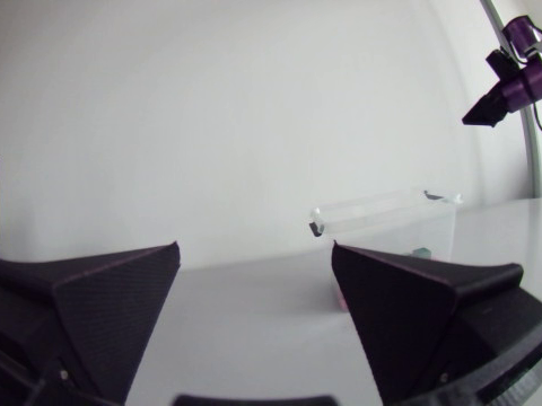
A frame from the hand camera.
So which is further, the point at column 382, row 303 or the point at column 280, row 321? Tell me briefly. The point at column 280, row 321.
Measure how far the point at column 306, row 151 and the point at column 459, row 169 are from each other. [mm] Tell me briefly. Roughly 659 millimetres.
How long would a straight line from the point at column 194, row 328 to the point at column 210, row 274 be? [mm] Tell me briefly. 300 millimetres or so.
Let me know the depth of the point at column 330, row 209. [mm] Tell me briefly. It's roughly 552 millimetres from the lens.
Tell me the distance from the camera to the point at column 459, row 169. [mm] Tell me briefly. I'd say 832 millimetres.
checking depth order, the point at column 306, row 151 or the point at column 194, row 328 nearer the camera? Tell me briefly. The point at column 194, row 328 is the nearer one.
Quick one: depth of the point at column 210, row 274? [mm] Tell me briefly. 742 millimetres or so.
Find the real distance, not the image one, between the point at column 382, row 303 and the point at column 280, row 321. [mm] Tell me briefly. 416 millimetres
